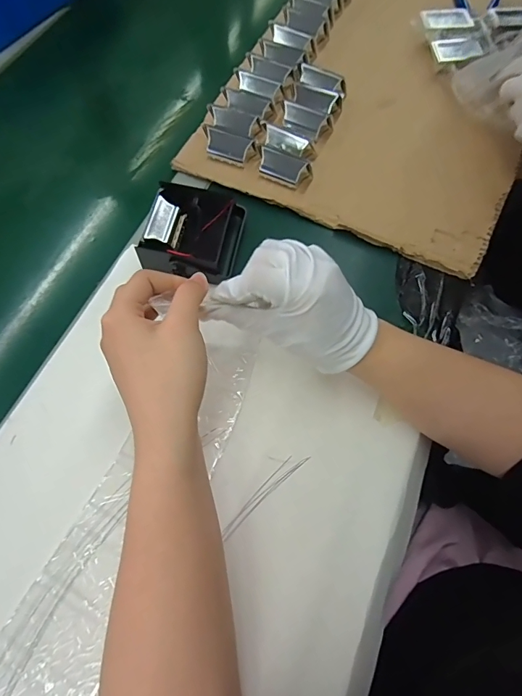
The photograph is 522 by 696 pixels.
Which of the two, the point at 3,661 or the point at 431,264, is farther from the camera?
the point at 431,264

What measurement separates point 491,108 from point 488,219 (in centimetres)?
15.5

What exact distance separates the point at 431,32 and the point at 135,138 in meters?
0.411

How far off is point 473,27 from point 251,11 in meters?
0.469

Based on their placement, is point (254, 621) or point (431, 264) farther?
point (431, 264)

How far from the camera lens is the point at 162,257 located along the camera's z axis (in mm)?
390

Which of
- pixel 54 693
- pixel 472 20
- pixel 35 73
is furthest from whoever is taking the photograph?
pixel 35 73

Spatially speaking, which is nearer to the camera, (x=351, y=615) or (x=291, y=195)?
(x=351, y=615)

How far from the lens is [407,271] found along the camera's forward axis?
1.391ft

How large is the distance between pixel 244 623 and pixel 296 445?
0.458 feet

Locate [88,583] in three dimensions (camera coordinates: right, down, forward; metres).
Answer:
(-0.132, 0.180, 0.310)

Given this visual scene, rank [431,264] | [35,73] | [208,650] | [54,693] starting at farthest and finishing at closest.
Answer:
[35,73] → [431,264] → [54,693] → [208,650]

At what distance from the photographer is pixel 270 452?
0.352 m

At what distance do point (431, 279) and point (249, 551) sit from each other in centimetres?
31.5

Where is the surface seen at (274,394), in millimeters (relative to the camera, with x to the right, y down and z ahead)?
(12, 42, 369)

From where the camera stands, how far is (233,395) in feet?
1.217

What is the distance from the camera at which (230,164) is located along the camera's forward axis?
1.522 ft

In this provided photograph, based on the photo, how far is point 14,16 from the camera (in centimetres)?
54.2

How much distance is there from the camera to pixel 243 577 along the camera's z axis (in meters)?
0.317

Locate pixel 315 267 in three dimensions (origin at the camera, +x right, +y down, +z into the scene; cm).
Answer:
(3.8, -5.6, 28.3)

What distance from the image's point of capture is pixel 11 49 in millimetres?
574

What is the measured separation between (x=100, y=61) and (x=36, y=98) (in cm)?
13.9

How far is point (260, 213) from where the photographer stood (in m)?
0.444
